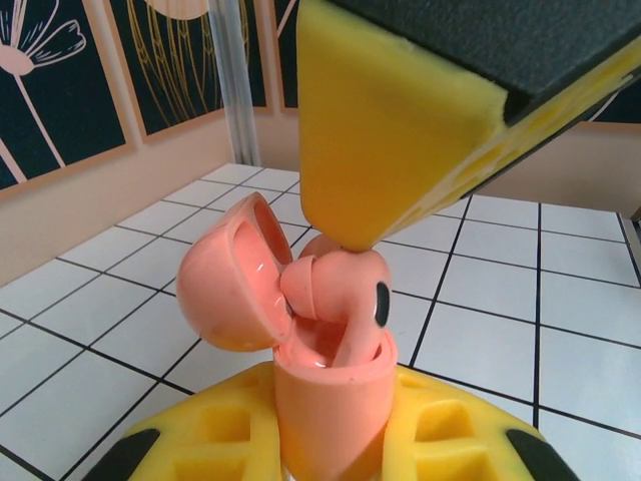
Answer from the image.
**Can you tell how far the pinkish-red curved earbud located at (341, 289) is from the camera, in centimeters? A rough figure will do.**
7

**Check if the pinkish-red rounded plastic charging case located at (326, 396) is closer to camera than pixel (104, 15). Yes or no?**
yes

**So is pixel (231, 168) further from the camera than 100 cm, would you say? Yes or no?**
no

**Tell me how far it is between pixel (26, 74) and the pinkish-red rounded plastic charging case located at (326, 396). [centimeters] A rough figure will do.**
60

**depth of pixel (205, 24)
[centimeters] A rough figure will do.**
73

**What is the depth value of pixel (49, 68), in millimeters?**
502

